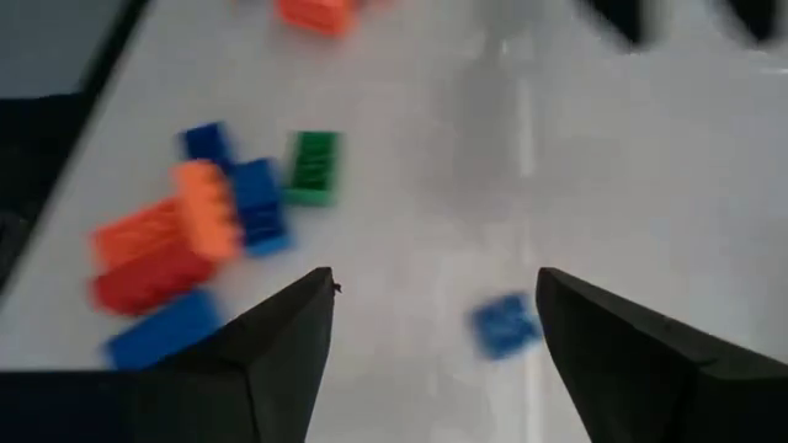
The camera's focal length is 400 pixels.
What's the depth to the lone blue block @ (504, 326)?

23.3 centimetres

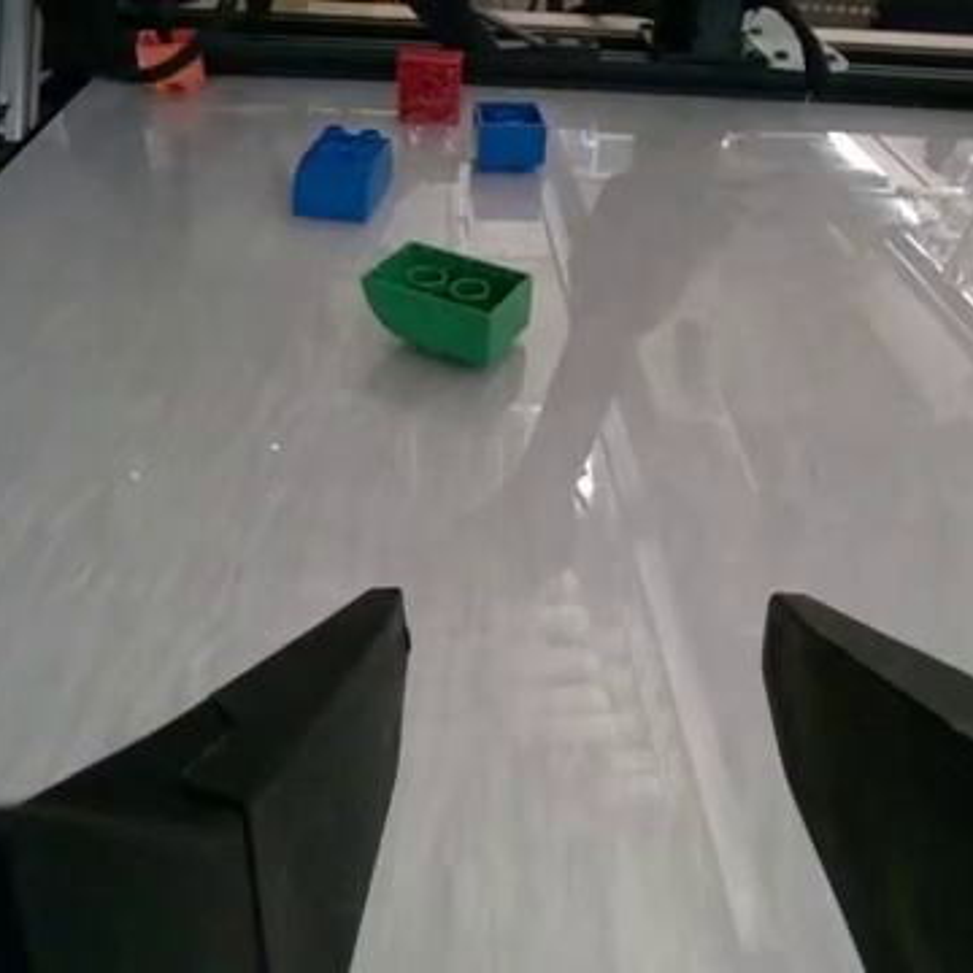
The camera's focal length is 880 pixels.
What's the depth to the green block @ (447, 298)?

28.0 centimetres

